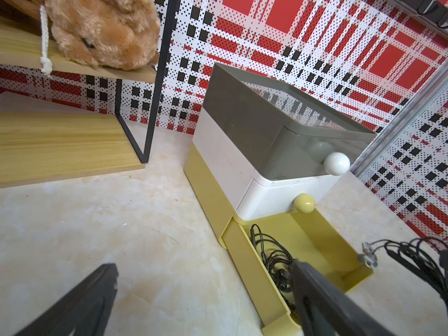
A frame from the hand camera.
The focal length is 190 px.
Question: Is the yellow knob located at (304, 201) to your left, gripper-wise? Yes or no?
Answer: no

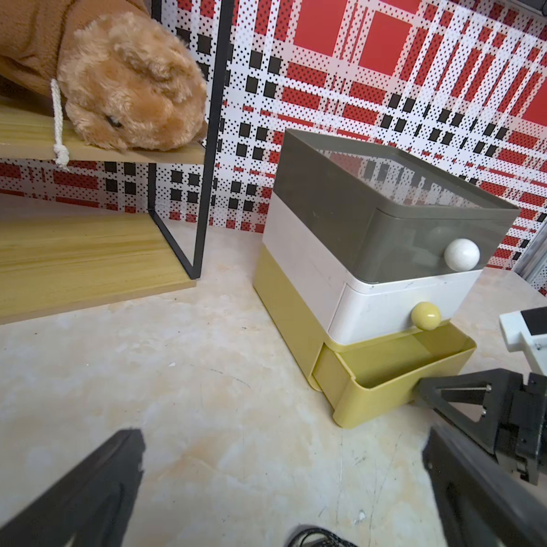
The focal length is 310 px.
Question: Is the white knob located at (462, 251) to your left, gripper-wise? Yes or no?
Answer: no

